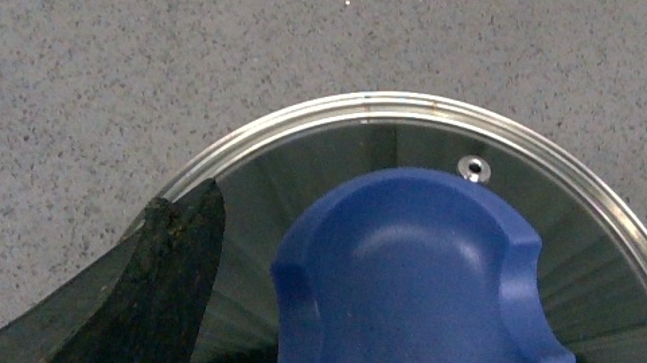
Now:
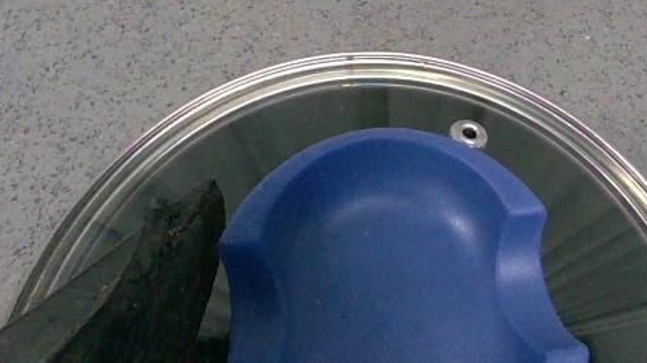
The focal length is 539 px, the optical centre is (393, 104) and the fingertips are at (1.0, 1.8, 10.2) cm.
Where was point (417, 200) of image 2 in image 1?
[432, 230]
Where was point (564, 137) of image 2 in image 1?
[559, 171]
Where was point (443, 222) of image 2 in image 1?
[454, 249]
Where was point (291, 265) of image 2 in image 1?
[328, 284]
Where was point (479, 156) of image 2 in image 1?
[484, 192]
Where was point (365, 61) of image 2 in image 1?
[380, 99]
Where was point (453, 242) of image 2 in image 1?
[463, 267]
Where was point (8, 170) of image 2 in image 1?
[44, 191]
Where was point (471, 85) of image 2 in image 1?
[475, 122]
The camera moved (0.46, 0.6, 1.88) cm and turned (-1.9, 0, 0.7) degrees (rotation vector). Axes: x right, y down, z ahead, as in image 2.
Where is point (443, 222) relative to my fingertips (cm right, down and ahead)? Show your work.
Same point in image 1: (454, 249)
Lens distortion: small, but there's too little parallax to triangulate reliably
Estimated depth ≈ 9.0 cm
Right of the camera = (x - centre x) * depth / focal length = (443 - 393) * 9.0 / 539 = 0.8 cm
Down from the camera = (y - centre y) * depth / focal length = (222 - 104) * 9.0 / 539 = 2.0 cm
From the fingertips = (right, down, depth) - fingertips = (0.8, 2.0, 9.0) - (1.0, 1.8, 10.2) = (-0.2, 0.2, -1.2) cm
Between the fingers? yes
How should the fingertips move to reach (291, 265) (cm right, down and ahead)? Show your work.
Same point in image 1: (328, 284)
Lens distortion: small
With the camera's turn undone = (328, 284) rotated by (1.9, 0, -0.7) degrees = (331, 265)
Shift in x = 331 - 291 = 40 px
Pixels from centre = 331 - 393 = -62 px
Depth = (focal length * move right - pixels from centre * move ahead) / shift = (539 * 0.46 - (-62) * 1.88) / 40 = (247.94 - (-116.56)) / 40 = 364.5 / 40 = 9.1 cm
Right of the camera = (x - centre x) * depth / focal length = (291 - 393) * 9.1 / 539 = -1.7 cm
Down from the camera = (y - centre y) * depth / focal length = (265 - 104) * 9.1 / 539 = 2.7 cm
From the fingertips = (right, down, depth) - fingertips = (-1.7, 2.7, 9.1) - (1.0, 1.8, 10.2) = (-2.7, 0.9, -1.1) cm
Between the fingers? maybe
